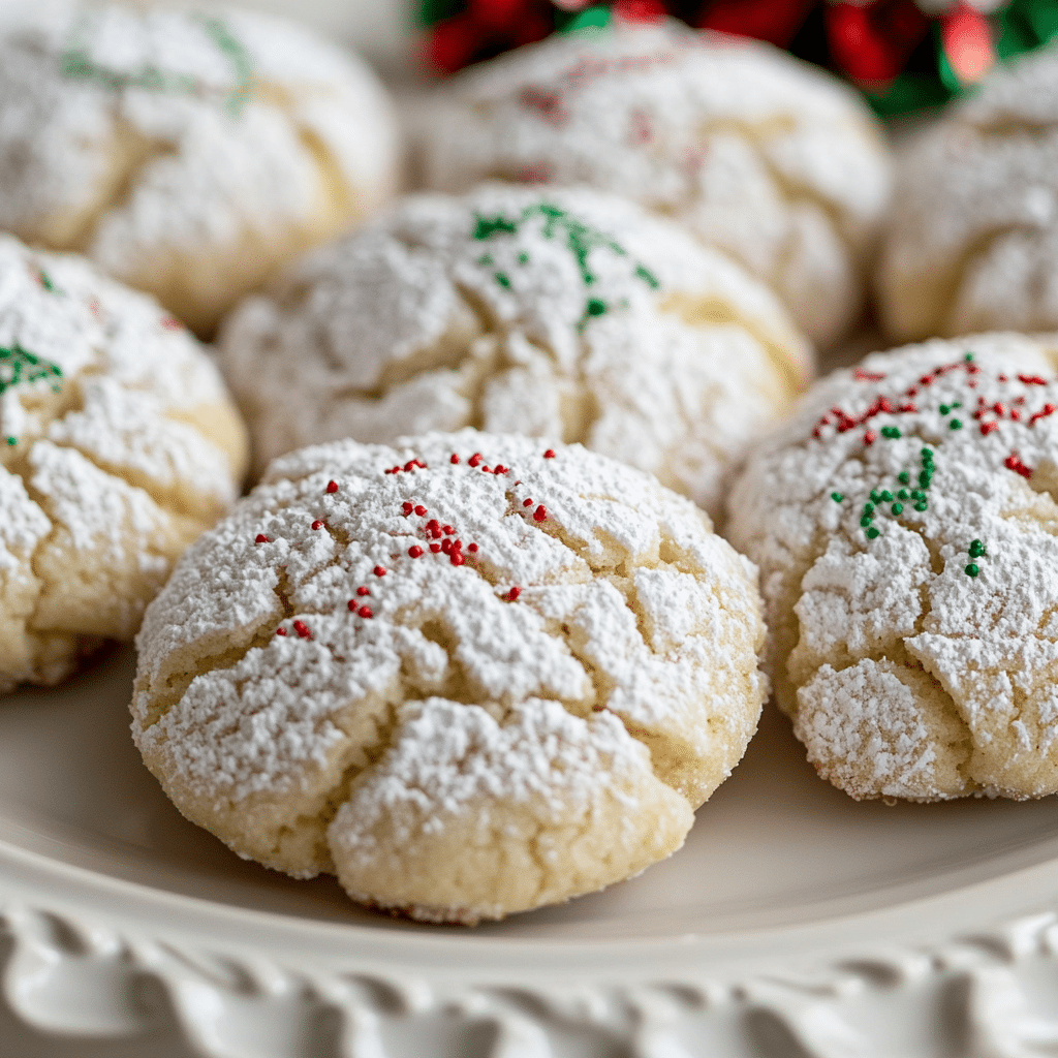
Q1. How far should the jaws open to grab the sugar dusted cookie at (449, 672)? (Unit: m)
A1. Approximately 0.054 m.

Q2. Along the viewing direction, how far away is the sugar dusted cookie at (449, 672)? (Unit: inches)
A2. Approximately 6.1 in.

